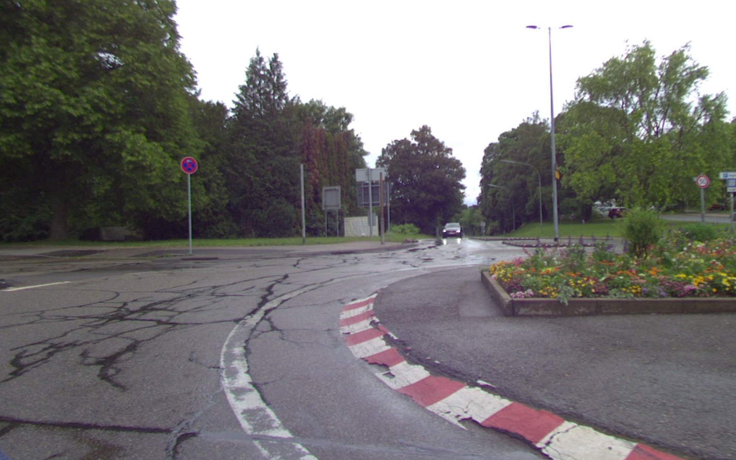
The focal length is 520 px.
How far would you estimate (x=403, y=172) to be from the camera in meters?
76.0

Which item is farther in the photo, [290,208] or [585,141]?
[585,141]

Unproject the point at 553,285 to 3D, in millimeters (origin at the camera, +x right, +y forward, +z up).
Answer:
(2339, 6377, -681)

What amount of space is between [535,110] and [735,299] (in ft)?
248

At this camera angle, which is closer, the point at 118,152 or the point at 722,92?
the point at 118,152

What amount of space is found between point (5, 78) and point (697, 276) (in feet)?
85.8

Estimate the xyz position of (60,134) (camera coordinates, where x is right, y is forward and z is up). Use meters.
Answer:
(-12.69, 22.19, 3.90)

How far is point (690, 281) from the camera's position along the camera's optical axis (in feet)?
20.0

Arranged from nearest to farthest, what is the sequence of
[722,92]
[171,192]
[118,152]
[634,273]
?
[634,273]
[118,152]
[171,192]
[722,92]

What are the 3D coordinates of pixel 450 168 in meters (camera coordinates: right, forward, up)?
(12.91, 78.86, 9.36)

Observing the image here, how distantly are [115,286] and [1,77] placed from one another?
1744 cm

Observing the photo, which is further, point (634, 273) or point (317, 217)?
point (317, 217)

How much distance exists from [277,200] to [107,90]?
13818 mm

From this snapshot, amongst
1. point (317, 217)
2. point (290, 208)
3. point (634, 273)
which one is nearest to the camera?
point (634, 273)

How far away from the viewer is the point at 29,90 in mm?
22432

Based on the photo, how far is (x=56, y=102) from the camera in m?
22.1

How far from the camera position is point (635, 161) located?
41273 millimetres

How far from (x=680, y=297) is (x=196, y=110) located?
3524 centimetres

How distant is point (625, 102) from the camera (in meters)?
44.7

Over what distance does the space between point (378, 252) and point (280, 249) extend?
4004 millimetres

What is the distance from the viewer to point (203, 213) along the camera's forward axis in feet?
115

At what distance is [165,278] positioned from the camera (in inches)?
470

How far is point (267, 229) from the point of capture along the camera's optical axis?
35148 millimetres
